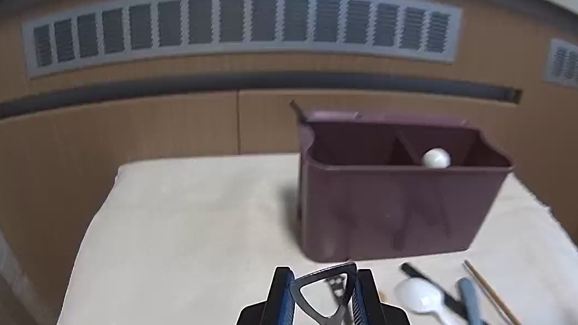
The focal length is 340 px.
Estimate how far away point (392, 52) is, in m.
0.406
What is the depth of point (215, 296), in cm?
25.6
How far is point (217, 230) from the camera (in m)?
0.320
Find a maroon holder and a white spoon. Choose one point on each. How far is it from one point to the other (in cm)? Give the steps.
Maroon holder: at (370, 199), depth ≈ 25.7 cm
White spoon: at (419, 296), depth ≈ 27.1 cm
Difference in the image plane ≈ 9.6 cm
Depth difference = 27.1 - 25.7 = 1.4 cm
Total distance = √(difference in the image plane² + depth difference²) = √(9.6² + 1.4²) = 9.7 cm
